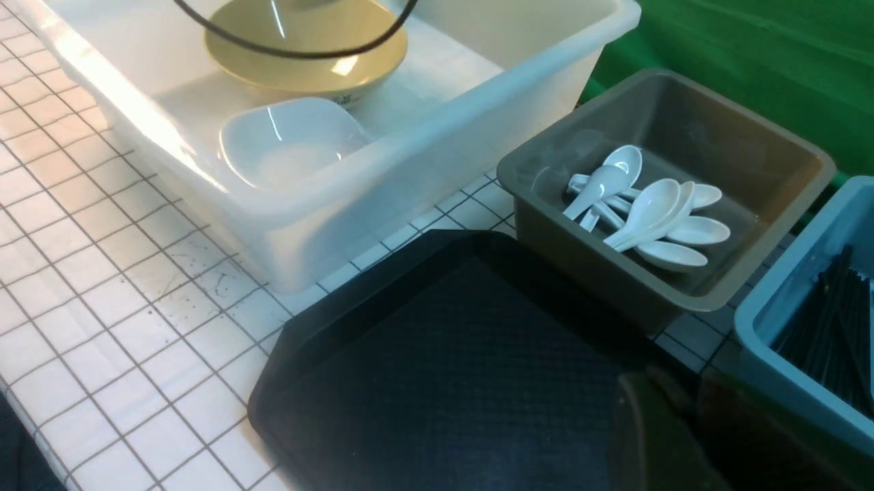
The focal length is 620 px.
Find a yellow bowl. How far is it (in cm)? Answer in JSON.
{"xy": [338, 26], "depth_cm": 74.1}
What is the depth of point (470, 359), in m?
0.537
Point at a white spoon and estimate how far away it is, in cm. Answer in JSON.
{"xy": [653, 205], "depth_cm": 63.2}
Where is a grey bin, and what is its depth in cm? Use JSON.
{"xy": [711, 144], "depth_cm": 69.1}
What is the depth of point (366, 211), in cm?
54.3
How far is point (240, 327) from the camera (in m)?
0.534
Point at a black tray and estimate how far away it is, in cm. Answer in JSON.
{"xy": [435, 387], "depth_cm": 51.6}
